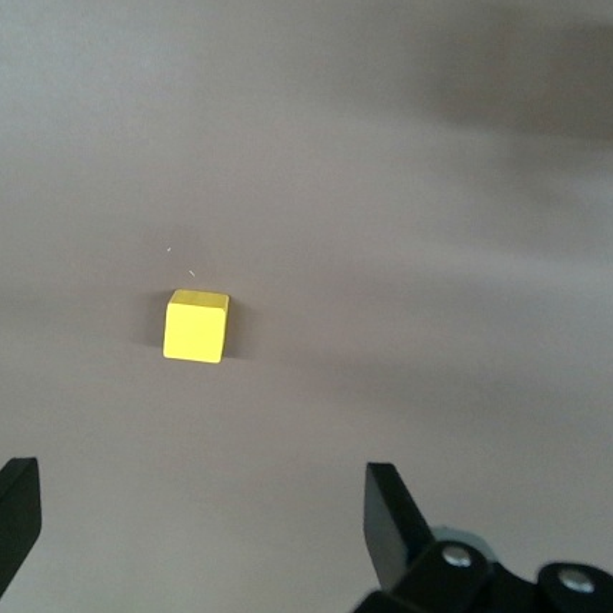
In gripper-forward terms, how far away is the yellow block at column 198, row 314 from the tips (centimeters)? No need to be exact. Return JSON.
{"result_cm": 31}
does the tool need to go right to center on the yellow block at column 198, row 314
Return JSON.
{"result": false}
